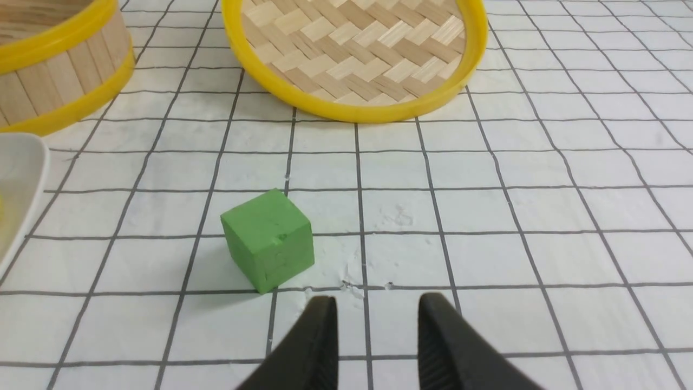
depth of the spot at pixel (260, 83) 383 mm
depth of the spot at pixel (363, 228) 297 mm
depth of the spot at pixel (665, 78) 441 mm
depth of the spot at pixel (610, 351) 240 mm
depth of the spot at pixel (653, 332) 248 mm
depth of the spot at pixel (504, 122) 384 mm
